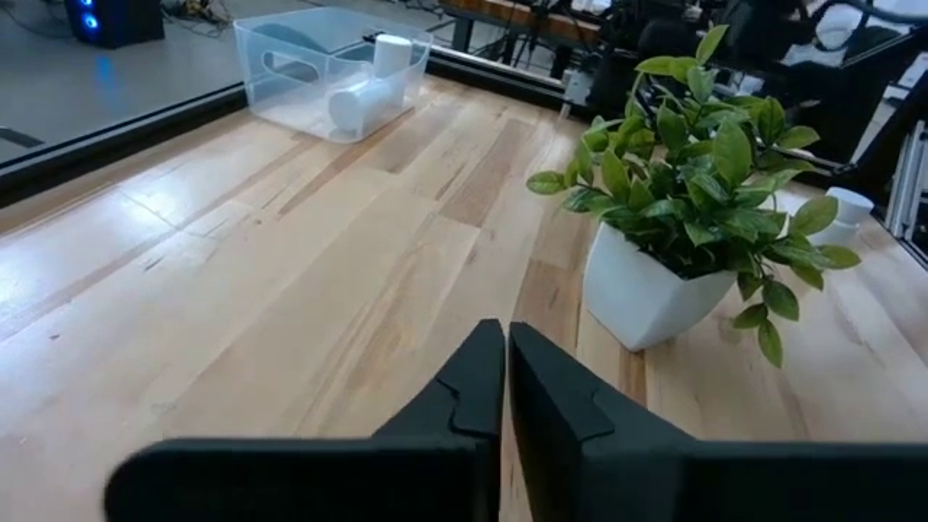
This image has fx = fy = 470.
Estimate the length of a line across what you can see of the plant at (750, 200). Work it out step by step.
Real span: about 15.3 cm
Endpoints: (625, 106), (842, 269)
Span in the image = sqrt((842 - 625)^2 + (269 - 106)^2) = 271 px
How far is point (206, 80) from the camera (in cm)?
292.4
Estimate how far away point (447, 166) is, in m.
0.48
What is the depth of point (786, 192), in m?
0.63
